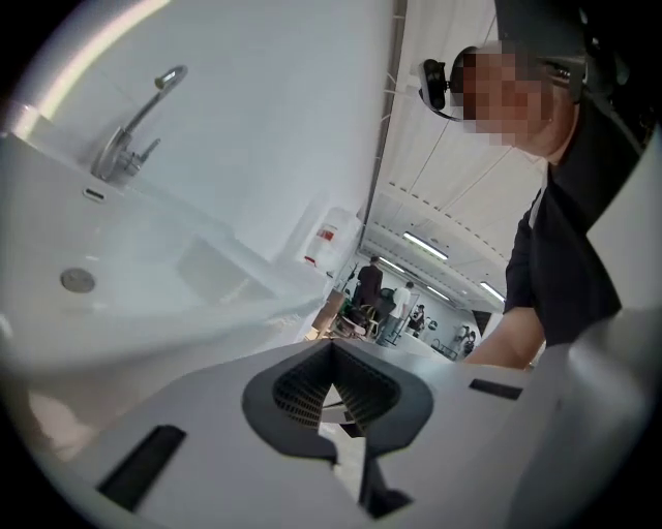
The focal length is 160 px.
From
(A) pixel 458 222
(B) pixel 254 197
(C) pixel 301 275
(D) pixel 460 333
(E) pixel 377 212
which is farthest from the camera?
(D) pixel 460 333

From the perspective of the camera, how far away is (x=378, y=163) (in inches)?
86.15

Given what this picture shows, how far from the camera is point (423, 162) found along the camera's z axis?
183.4 centimetres

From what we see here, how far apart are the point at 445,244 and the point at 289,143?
13.354ft

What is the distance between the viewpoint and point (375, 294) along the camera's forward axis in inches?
109.88

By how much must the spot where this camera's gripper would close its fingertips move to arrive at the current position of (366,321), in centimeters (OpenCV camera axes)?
(52.5, 80.0, 209.1)

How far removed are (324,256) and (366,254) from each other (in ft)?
16.226

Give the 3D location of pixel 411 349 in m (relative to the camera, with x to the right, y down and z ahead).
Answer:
(2.058, 2.191, 3.444)

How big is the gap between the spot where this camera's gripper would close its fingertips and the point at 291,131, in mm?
864

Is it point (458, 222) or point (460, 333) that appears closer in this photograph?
point (458, 222)

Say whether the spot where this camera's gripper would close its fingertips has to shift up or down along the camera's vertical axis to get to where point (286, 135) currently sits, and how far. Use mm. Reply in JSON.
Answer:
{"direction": "up", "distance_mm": 652}

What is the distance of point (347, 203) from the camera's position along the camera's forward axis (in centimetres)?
205.7

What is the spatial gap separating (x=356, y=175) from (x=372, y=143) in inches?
19.33

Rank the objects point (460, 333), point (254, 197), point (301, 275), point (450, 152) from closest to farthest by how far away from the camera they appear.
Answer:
point (254, 197), point (301, 275), point (450, 152), point (460, 333)

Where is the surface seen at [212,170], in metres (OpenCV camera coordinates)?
(-0.401, -0.319, 0.408)

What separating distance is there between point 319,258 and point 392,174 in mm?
2375

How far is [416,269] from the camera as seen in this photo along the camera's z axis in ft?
17.771

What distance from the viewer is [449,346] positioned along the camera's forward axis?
4.400 m

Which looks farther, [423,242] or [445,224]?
[423,242]

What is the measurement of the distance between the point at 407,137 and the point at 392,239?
3.222 metres

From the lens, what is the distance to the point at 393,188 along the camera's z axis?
269.2 cm

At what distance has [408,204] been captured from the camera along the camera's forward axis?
8.673ft

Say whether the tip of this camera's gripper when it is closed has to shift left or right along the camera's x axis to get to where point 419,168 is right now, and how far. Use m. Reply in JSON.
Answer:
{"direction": "right", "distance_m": 1.347}

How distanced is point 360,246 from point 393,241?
1358 mm

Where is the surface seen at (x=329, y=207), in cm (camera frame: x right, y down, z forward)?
(-1.3, -60.2, 157.8)

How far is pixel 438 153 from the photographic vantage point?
1.558 m

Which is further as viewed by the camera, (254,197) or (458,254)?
(458,254)
